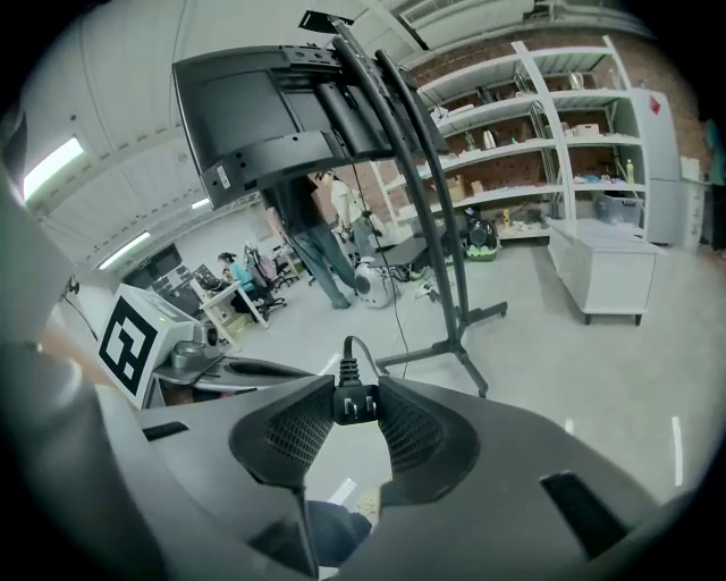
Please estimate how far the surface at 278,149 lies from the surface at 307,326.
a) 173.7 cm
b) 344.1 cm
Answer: a
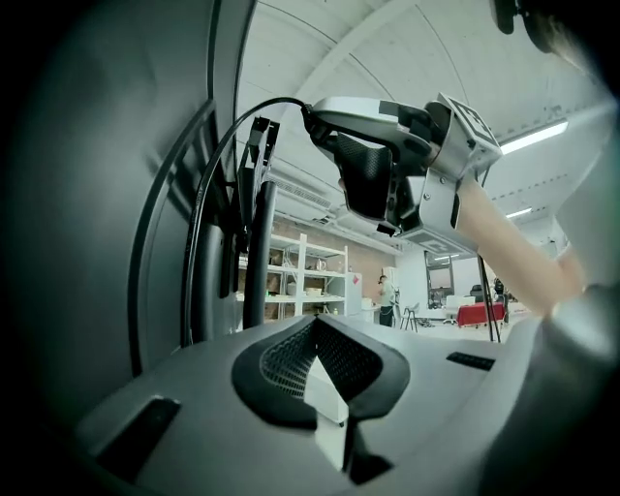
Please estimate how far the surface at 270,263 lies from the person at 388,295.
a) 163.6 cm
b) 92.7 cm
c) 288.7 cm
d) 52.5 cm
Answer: c
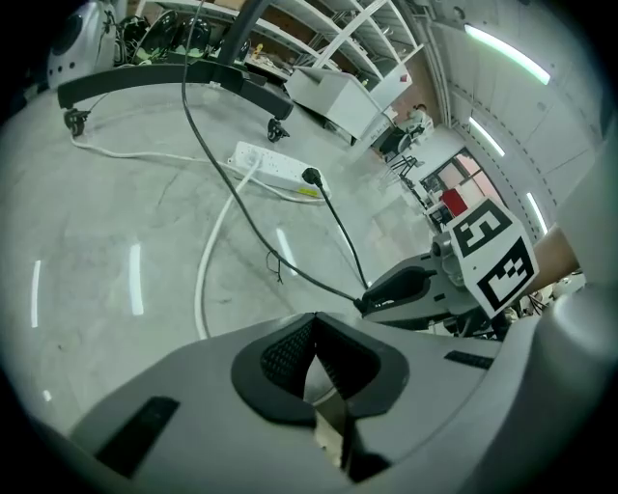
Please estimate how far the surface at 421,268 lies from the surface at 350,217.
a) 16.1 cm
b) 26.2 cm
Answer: b
